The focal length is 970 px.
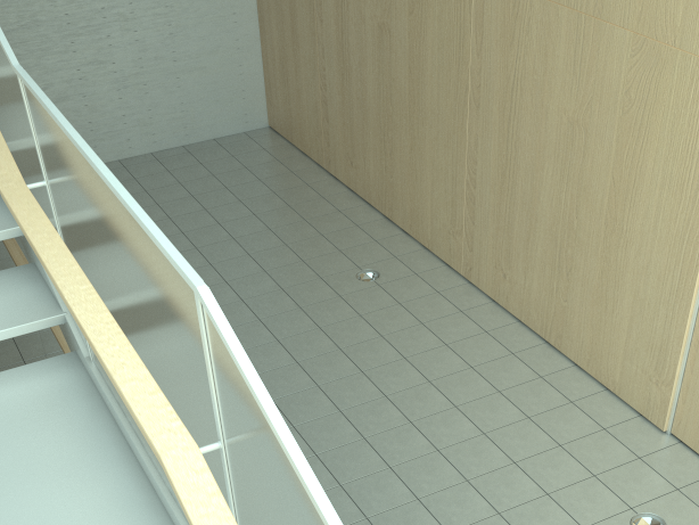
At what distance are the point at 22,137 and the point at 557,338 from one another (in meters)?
4.02

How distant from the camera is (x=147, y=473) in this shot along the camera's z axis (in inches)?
120

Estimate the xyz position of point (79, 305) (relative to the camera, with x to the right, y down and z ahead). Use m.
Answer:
(-0.67, 0.11, 2.45)

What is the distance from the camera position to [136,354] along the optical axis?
7.33 feet

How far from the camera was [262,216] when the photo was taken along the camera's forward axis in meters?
8.56

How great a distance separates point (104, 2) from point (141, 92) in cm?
81

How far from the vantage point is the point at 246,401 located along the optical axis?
5.90 ft

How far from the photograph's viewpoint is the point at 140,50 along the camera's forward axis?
9537 mm

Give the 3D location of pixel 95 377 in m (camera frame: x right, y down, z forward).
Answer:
(-0.91, 0.41, 3.49)

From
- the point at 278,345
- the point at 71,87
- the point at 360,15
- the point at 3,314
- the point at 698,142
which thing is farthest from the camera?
the point at 71,87

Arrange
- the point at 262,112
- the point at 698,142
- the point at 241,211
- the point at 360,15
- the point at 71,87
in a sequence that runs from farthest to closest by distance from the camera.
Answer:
the point at 262,112 > the point at 71,87 > the point at 241,211 > the point at 360,15 > the point at 698,142

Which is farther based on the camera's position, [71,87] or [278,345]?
[71,87]

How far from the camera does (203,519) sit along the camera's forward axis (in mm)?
1796

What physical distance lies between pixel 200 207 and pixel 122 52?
1.70m

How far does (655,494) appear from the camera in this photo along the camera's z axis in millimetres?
5200

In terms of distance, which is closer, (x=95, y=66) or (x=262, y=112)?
(x=95, y=66)

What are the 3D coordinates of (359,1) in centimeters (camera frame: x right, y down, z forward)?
(7, -187, 803)

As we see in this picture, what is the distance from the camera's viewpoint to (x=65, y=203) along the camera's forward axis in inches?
120

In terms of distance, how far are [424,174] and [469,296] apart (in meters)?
1.04

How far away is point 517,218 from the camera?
665cm

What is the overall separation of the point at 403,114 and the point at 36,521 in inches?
212

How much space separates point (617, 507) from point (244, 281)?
3.52m
